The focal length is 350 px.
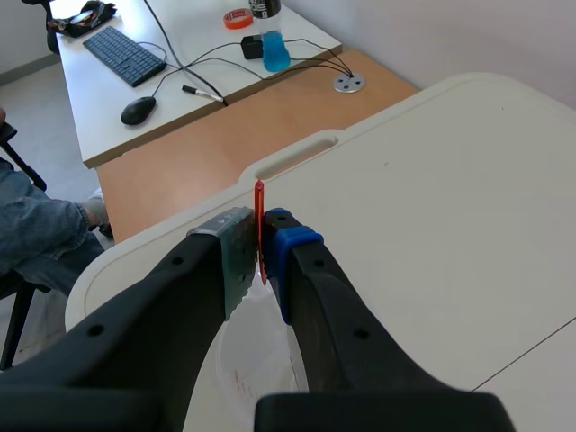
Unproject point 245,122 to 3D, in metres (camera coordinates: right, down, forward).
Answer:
(-0.109, -0.206, 0.797)

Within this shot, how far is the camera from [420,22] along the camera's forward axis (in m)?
0.677

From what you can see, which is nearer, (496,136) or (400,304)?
(400,304)

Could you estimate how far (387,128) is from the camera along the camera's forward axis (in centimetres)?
39.8

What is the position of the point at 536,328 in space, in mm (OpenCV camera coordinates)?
(180, 85, 256)

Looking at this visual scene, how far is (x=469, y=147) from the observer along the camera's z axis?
368mm

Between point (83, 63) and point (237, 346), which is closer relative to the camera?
point (237, 346)

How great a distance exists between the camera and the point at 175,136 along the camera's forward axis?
0.807 m

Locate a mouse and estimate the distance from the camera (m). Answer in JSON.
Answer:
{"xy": [139, 109], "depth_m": 0.838}

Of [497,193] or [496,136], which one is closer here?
[497,193]

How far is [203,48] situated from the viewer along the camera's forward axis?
1004mm

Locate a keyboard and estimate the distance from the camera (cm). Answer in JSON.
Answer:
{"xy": [125, 55], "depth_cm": 102.7}

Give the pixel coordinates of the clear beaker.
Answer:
(256,351)

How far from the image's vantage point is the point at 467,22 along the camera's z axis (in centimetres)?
58.8

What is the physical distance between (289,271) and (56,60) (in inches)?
123.74

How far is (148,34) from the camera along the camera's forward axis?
3.648 ft

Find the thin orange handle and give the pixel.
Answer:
(258, 230)

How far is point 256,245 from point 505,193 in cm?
29.2

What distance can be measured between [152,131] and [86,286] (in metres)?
0.566

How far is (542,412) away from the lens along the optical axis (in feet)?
0.745

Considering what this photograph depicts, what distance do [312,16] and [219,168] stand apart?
0.590m
